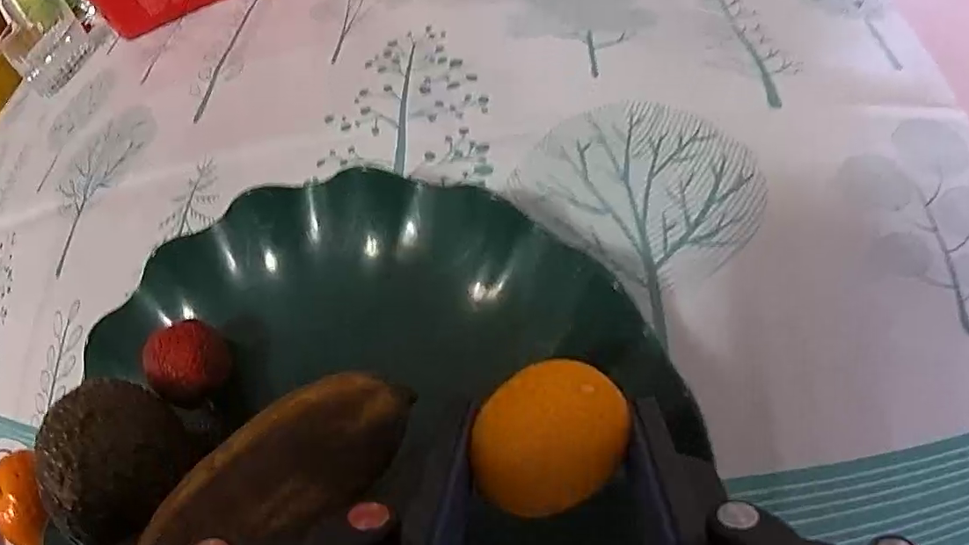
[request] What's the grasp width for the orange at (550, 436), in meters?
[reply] 0.035 meters.
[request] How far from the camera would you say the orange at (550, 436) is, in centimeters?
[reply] 10.1 centimeters.
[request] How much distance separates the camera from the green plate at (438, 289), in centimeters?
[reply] 16.6 centimeters.
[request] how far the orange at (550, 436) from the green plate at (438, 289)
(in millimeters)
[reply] 78 millimeters.
